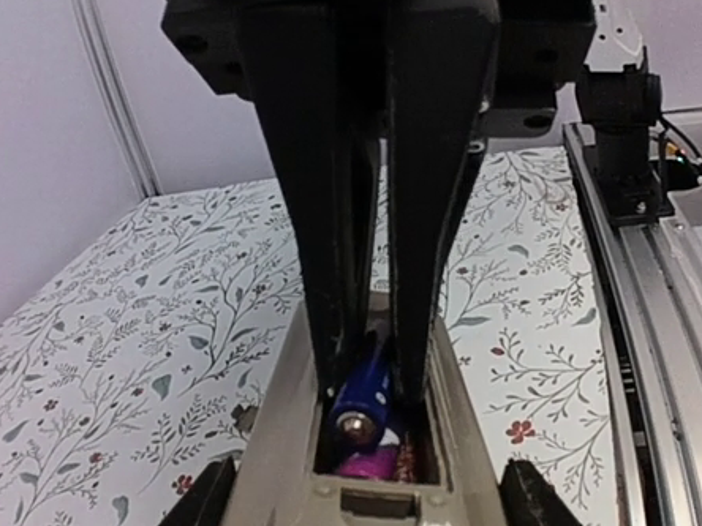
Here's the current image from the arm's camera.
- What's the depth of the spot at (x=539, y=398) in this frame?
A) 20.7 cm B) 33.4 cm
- B) 33.4 cm
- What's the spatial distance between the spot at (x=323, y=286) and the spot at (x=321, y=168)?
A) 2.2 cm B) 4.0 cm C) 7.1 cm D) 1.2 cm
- A) 2.2 cm
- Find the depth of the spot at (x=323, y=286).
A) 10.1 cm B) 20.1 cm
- A) 10.1 cm
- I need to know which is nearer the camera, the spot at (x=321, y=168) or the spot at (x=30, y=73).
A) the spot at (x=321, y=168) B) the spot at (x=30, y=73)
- A) the spot at (x=321, y=168)
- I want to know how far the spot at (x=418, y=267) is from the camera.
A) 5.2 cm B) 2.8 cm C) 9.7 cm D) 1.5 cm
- C) 9.7 cm
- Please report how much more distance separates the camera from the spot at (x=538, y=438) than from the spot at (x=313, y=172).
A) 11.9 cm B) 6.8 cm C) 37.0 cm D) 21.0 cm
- D) 21.0 cm
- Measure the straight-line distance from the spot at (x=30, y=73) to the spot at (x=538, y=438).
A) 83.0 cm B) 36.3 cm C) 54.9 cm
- A) 83.0 cm
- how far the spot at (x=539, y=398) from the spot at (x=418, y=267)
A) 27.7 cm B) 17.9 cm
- A) 27.7 cm
